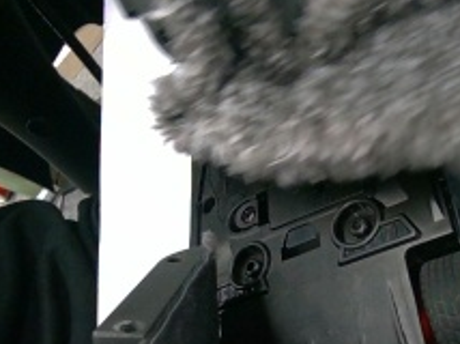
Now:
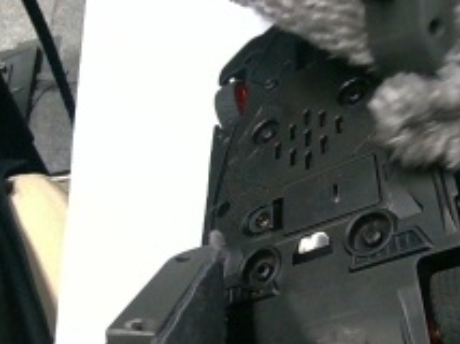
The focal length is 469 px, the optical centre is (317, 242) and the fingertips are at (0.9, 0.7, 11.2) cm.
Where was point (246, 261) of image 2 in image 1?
[234, 258]
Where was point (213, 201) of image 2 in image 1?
[198, 196]
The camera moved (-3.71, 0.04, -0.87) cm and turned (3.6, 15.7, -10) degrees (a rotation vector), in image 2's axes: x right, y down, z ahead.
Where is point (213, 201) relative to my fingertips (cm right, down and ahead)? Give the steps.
Match in image 1: (198, 196)
Lens distortion: small
Without the rotation = (198, 196) rotated by (-3.6, -15.7, 10) degrees = (58, 188)
Parallax in x = 58 - 213 = -155 px
Pixels from centre = 58 - 317 = -259 px
Depth = (focal length * move right - pixels from centre * move ahead) / parallax = (469 * (-3.71) - (-259) * (-0.87)) / (-155) = (-1739.99 - 225.33) / (-155) = -1965.32 / (-155) = 12.7 cm
Right of the camera = (x - centre x) * depth / focal length = (213 - 317) * 12.7 / 469 = -2.8 cm
Down from the camera = (y - centre y) * depth / focal length = (201 - 242) * 12.7 / 469 = -1.1 cm
From the fingertips = (right, down, depth) - fingertips = (-2.8, -1.1, 12.7) - (0.9, 0.7, 11.2) = (-3.7, -1.8, 1.5) cm
If I closed now, would that point be between the fingertips? no
